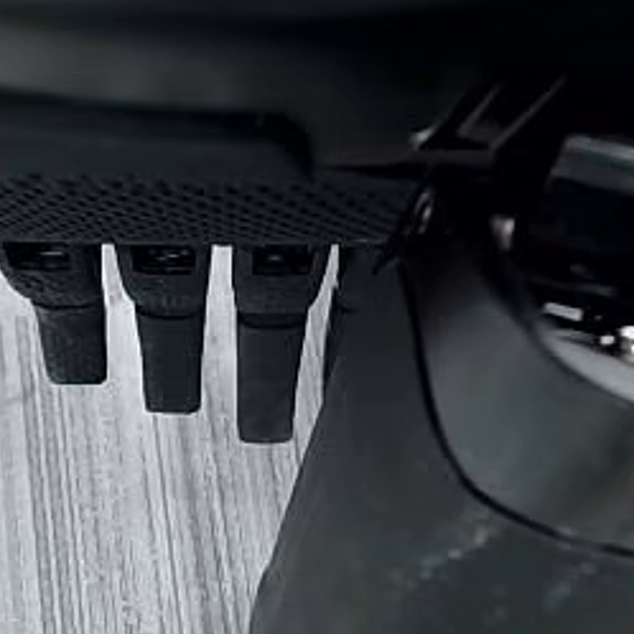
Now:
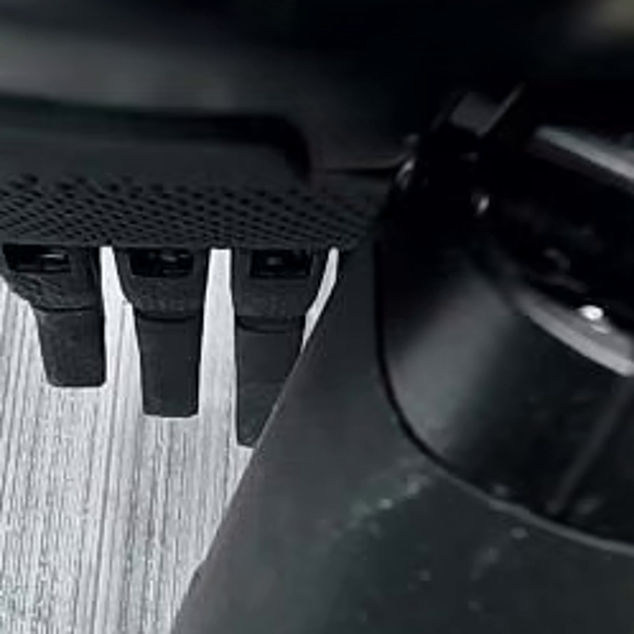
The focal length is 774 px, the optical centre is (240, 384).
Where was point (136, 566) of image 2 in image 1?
[211, 592]
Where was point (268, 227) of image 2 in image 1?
on the gripper
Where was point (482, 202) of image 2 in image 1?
on the gripper
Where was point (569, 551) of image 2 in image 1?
on the gripper
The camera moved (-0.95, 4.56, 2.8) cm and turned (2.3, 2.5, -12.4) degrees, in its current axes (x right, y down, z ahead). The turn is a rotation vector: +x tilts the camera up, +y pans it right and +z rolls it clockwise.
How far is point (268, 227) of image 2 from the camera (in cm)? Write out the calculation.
Same point in image 1: it moves with the camera, so can't triangulate
Depth ≈ 8.1 cm
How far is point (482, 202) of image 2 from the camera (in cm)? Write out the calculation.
Same point in image 1: it moves with the camera, so can't triangulate
Depth ≈ 5.9 cm
